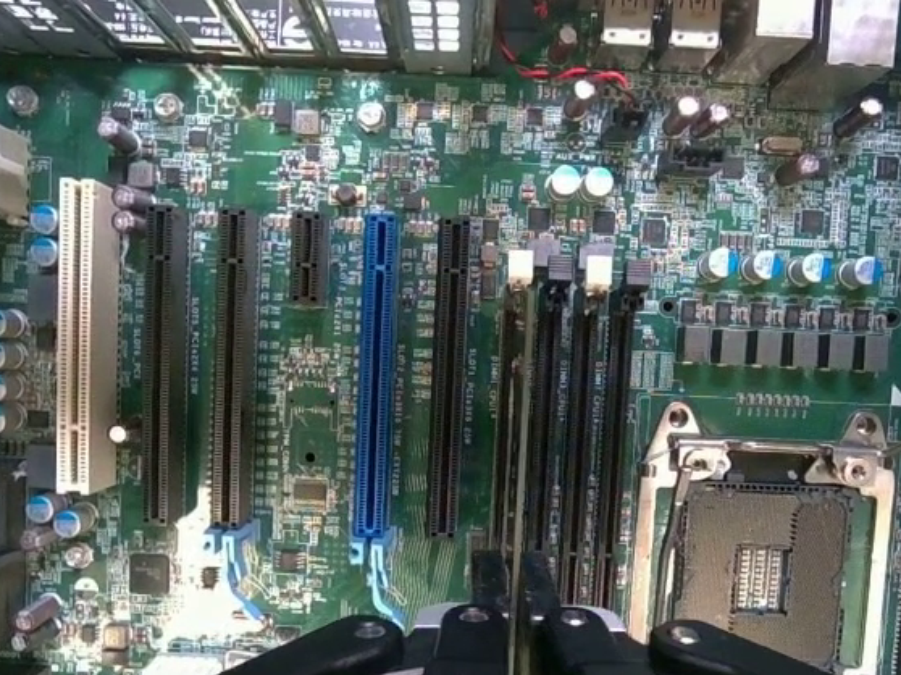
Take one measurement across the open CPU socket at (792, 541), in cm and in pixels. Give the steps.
Physical size ~ 7.7 cm
Edge pixels: (636, 528), (889, 549)
Size in the image = sqrt((889 - 636)**2 + (549 - 528)**2) = 254 px
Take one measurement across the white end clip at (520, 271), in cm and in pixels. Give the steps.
Physical size ~ 1.1 cm
Edge pixels: (520, 249), (520, 289)
Size in the image = 289 - 249 = 40 px
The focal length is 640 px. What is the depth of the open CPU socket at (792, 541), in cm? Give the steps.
Depth = focal length * physical size / size in the image = 640 * 7.7 / 254 = 19.4 cm
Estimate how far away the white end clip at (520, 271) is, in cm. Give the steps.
Depth = focal length * physical size / size in the image = 640 * 1.1 / 40 = 17.6 cm
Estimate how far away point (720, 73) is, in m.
0.17
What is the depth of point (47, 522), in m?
0.18
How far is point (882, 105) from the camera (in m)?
0.18
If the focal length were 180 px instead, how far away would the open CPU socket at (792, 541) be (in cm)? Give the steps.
Depth = focal length * physical size / size in the image = 180 * 7.7 / 254 = 5.5 cm
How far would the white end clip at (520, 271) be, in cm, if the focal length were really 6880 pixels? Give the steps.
Depth = focal length * physical size / size in the image = 6880 * 1.1 / 40 = 189.2 cm
